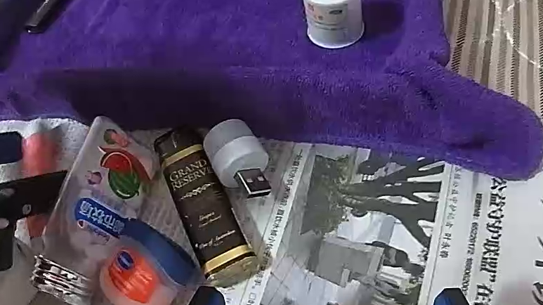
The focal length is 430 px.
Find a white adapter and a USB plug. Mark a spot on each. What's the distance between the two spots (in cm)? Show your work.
White adapter: at (5, 291), depth ≈ 15.3 cm
USB plug: at (236, 153), depth ≈ 17.9 cm
Gap across the image ≈ 12.5 cm
Depth gap = 17.9 - 15.3 = 2.6 cm
Straight-line distance = sqrt(gap across the image^2 + depth gap^2) = sqrt(12.5^2 + 2.6^2) = 12.8 cm
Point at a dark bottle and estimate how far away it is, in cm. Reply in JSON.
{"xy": [208, 214], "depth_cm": 17.5}
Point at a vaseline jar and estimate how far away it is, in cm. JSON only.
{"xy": [140, 277], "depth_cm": 15.4}
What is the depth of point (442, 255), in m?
0.165
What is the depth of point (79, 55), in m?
0.241
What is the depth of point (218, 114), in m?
0.191
